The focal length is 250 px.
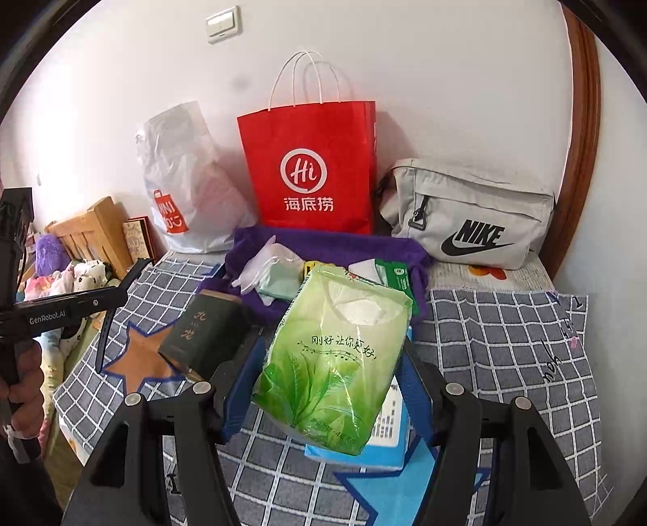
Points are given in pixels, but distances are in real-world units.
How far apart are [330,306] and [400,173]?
363mm

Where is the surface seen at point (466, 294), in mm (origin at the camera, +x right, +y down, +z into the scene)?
(229, 32, 368)

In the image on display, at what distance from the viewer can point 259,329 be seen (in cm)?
35.4

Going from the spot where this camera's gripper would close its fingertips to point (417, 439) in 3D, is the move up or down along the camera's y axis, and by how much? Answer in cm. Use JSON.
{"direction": "down", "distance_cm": 14.4}

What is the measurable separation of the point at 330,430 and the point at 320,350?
0.03 meters

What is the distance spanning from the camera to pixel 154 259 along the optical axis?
782 mm

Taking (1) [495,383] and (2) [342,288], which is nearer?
(2) [342,288]

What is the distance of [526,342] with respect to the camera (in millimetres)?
284

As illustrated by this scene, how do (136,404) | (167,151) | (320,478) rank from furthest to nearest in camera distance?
(167,151)
(320,478)
(136,404)

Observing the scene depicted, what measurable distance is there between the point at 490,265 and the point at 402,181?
23.2cm

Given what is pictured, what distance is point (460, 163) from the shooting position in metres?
0.43

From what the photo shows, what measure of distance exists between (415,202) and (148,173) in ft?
1.67

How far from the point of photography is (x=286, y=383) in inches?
3.55

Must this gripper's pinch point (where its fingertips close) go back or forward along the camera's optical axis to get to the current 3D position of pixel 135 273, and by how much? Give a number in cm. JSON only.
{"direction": "forward", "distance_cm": 6.6}

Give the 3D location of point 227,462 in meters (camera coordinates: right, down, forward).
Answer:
(-0.115, 0.212, 0.206)

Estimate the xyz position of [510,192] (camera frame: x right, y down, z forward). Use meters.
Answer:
(0.326, -0.148, 0.340)

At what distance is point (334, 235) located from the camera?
1.526ft

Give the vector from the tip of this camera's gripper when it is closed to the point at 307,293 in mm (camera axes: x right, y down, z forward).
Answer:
(-11, -28, -12)

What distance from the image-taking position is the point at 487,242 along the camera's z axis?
1.240ft

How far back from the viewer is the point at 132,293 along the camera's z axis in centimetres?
42.3

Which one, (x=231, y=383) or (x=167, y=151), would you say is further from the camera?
(x=167, y=151)

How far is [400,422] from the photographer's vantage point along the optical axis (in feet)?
0.63

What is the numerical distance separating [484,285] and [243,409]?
17.13 inches

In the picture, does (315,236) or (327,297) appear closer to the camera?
(327,297)

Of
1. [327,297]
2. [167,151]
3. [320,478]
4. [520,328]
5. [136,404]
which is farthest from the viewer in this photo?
[167,151]

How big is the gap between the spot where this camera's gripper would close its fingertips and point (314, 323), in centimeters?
2.8

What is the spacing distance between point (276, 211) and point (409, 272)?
28.1 cm
